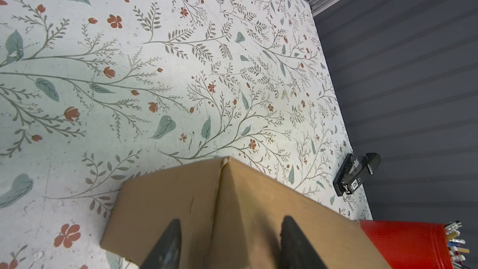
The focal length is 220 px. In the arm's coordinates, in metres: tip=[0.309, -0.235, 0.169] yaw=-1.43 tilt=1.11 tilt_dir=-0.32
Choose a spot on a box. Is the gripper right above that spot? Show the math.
Box: at (231, 205)
Where the gripper would land: (229, 228)
Gap right in the image ~ -0.008 m
Gap up in the image ~ 0.007 m
Image right, in the arm's axes = (cos(yaw), sin(yaw)) = (cos(-1.43), sin(-1.43)) = (0.140, -0.990)
Image up, in the arm's axes = (-sin(yaw), cos(yaw)) = (0.990, 0.140)
Move = gap right * image right + gap up * image up = -0.008 * (0.140, -0.990) + 0.007 * (0.990, 0.140) = (0.006, 0.009) m
New position = tip + move = (0.309, -0.235) + (0.006, 0.009) = (0.315, -0.226) m
Length of the move = sqrt(0.006**2 + 0.009**2) = 0.011 m
Lined up (within 0.02 m)? 0.011 < 0.02, so yes
